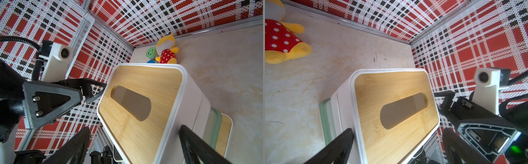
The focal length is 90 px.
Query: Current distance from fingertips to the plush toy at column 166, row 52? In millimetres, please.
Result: 443 mm
